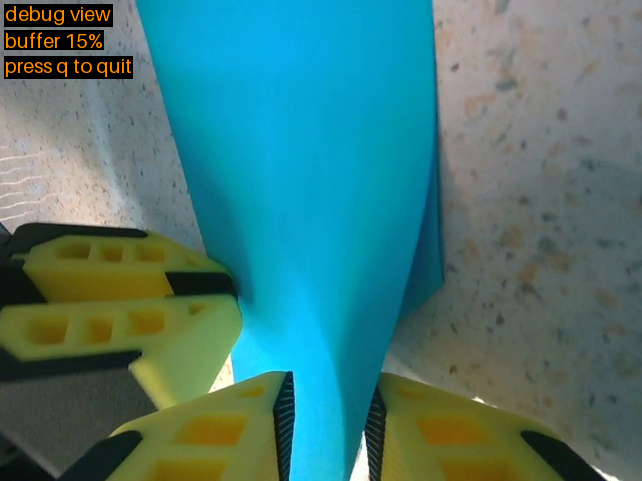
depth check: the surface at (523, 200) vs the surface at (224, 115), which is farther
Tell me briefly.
The surface at (224, 115), I'd say.
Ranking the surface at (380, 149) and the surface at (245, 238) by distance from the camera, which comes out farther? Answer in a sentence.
The surface at (245, 238) sits farther back.
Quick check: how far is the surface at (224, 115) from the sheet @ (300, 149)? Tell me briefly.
Just about 0.031 m.
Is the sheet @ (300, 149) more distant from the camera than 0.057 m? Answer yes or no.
yes
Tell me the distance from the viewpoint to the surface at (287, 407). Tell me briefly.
0.083 m.
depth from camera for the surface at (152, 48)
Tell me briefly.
0.125 m from the camera.
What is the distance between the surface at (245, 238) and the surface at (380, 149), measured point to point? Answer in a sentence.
I'd say 0.060 m.
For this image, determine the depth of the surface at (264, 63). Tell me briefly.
Somewhere near 0.094 m.
